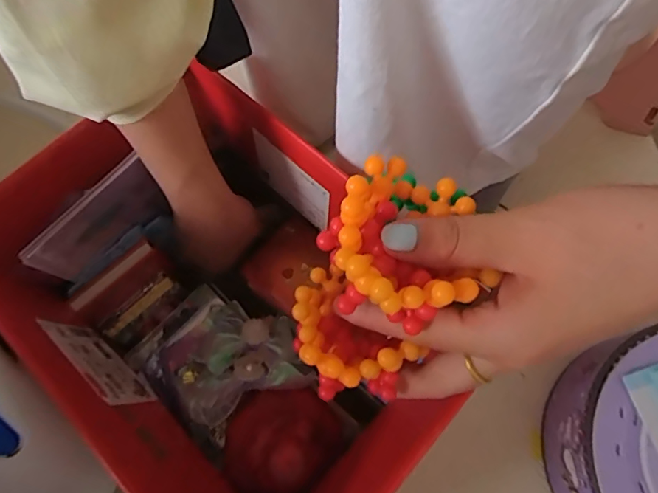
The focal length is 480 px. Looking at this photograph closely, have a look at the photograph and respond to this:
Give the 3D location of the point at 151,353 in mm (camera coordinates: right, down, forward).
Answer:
(-139, 84, 378)

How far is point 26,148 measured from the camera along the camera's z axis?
611 mm

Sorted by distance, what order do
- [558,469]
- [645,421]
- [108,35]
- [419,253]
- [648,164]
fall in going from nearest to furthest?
[419,253] → [108,35] → [645,421] → [558,469] → [648,164]

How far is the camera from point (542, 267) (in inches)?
6.51

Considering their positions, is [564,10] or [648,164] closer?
[564,10]

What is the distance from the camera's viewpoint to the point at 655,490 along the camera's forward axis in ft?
1.06

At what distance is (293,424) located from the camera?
0.32 m

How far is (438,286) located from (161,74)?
16.3cm

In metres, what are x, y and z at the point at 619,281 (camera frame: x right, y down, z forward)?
(0.097, 0.012, 0.162)

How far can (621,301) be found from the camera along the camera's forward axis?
0.16 m

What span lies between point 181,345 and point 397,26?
278 mm

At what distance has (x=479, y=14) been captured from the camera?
0.615ft

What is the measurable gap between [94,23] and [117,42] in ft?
0.04

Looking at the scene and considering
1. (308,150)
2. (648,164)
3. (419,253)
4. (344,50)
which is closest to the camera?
(419,253)

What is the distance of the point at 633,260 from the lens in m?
0.16

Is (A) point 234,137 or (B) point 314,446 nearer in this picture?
(B) point 314,446

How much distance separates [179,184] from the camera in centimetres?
28.0

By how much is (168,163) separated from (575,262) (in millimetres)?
209

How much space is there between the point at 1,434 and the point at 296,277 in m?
0.21

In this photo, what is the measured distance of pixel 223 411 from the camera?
0.32m

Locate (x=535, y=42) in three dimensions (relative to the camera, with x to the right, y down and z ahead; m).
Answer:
(0.083, -0.082, 0.194)

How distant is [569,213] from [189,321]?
302 millimetres
